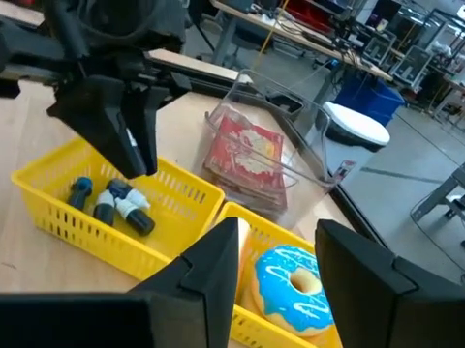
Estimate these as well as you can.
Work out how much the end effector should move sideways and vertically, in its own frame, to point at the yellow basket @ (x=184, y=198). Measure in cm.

7.6 centimeters to the left, 8.5 centimeters down

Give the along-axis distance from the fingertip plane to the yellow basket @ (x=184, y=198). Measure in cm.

21.0 centimeters

